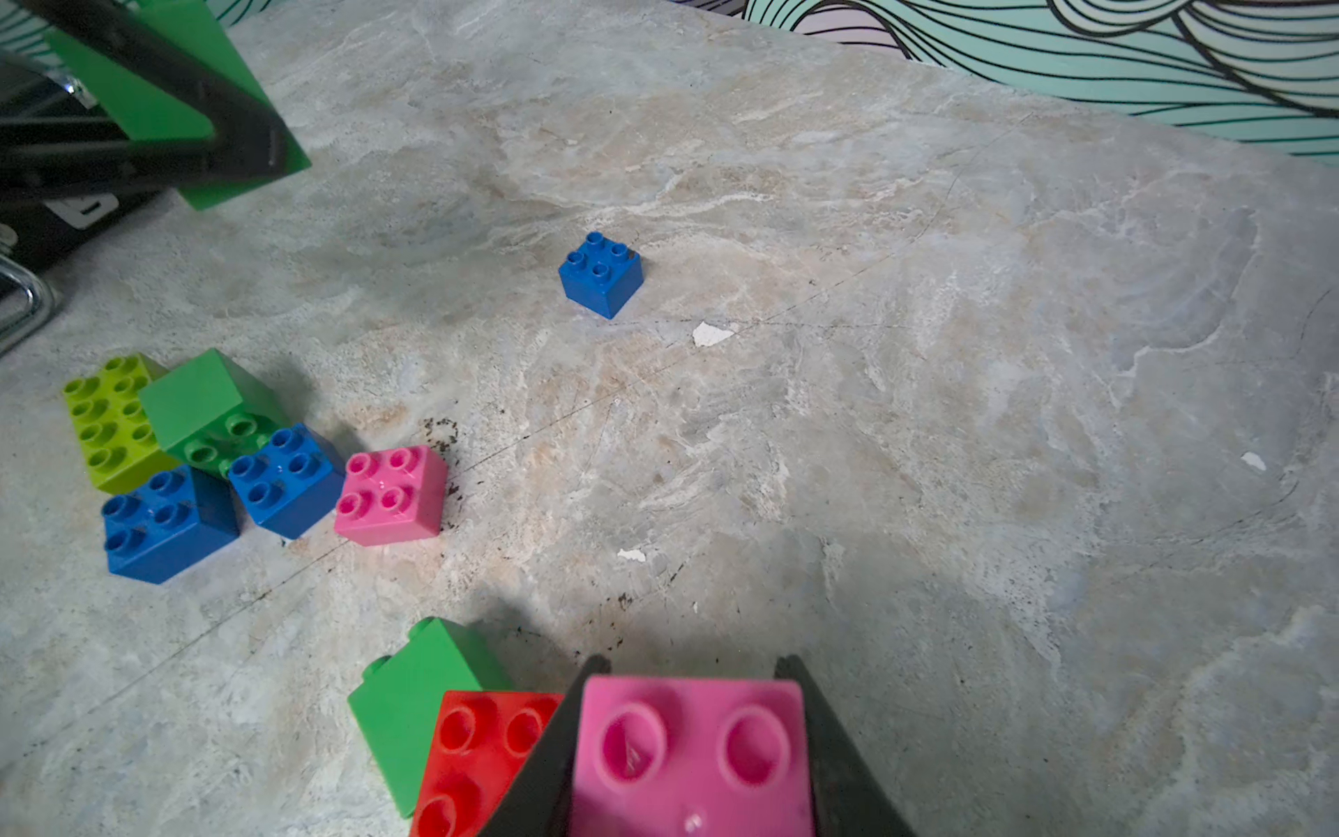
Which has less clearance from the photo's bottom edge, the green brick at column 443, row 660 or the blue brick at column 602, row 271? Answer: the green brick
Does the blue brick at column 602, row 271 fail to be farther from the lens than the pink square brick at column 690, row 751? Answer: no
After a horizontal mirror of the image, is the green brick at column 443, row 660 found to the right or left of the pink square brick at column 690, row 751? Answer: right
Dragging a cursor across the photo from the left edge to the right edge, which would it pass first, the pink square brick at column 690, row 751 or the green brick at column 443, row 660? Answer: the green brick
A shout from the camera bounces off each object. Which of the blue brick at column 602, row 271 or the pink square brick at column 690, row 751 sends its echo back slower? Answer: the blue brick
